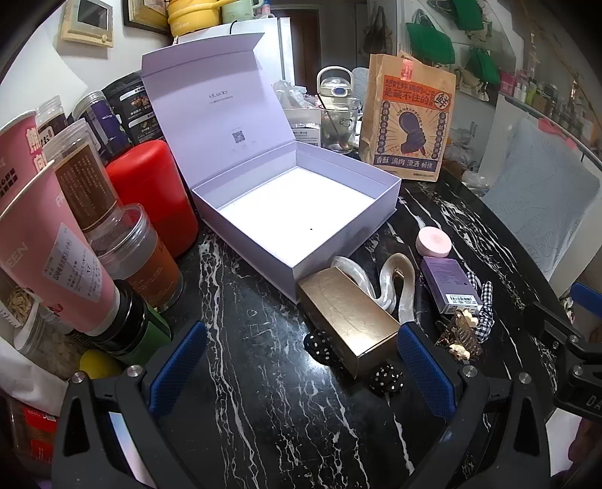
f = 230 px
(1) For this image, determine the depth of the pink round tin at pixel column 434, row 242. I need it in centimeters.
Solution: About 26.2 centimeters
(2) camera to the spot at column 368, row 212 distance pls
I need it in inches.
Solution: About 10.3 inches
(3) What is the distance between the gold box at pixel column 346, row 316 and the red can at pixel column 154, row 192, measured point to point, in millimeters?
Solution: About 242 millimeters
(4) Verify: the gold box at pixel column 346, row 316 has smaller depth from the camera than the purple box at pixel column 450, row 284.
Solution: Yep
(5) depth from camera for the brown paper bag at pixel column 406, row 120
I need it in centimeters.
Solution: About 31.5 centimeters
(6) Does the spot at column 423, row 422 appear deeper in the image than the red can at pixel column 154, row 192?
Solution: Nope
